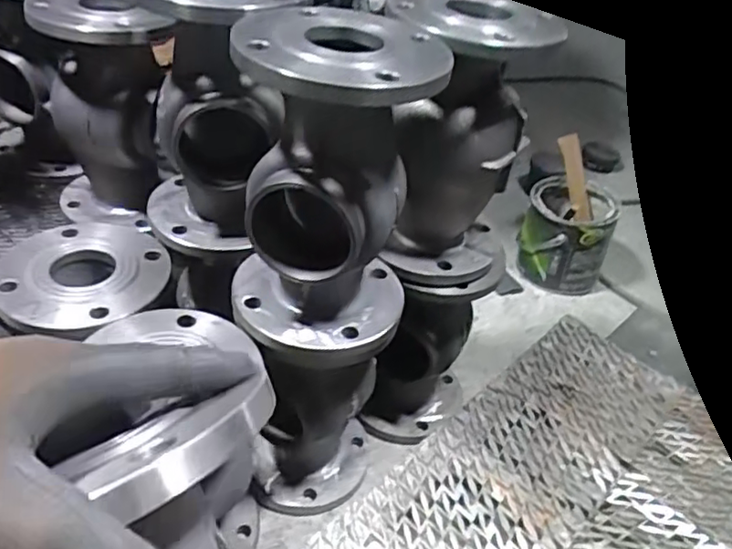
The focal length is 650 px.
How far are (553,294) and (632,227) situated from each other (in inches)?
12.46

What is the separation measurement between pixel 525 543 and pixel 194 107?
0.52m

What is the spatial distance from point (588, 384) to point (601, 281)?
54.8 centimetres

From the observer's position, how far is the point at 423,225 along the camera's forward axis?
72.3cm

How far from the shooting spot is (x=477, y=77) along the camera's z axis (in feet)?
2.13

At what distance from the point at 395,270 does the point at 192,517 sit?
47.7 cm

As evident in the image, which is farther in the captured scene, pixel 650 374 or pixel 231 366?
pixel 650 374

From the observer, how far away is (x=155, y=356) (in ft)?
0.90

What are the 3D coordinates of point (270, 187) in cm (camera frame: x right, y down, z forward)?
(-8.1, -7.4, 55.3)

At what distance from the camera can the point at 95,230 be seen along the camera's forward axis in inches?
29.42

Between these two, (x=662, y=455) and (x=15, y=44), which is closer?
(x=662, y=455)

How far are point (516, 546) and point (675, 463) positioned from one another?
0.22 metres

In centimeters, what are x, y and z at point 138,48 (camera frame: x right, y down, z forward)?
(-27.1, -26.8, 77.1)

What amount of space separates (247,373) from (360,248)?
27.6 centimetres

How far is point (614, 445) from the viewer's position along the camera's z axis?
2.294 feet

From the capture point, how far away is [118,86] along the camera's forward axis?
818mm

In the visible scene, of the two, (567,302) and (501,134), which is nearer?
(501,134)

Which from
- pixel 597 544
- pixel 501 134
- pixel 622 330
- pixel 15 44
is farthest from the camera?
pixel 622 330

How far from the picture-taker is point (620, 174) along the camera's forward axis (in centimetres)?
167.8

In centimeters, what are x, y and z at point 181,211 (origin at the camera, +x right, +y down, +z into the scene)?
(-21.9, -7.5, 76.9)

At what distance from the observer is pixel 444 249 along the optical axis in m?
0.76

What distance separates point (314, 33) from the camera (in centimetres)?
54.3

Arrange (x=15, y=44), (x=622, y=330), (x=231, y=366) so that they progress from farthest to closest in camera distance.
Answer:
(x=622, y=330) > (x=15, y=44) > (x=231, y=366)
